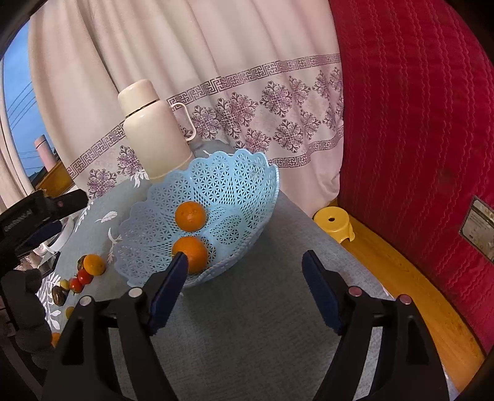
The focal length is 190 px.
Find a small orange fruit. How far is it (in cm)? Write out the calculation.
Position in the image: (189, 215)
Edge pixels: (186, 201), (194, 231)
Span in the image = √((194 - 186)² + (231 - 201)²) = 31 px
True span ≈ 3.9 cm
Distance = focal length × true span / span in the image = 190 × 3.9 / 31 = 23.9 cm
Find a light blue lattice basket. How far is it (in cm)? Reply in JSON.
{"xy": [237, 188], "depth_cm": 26.2}
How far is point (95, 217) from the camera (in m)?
0.418
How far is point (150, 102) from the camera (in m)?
0.320
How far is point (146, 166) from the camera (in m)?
0.386
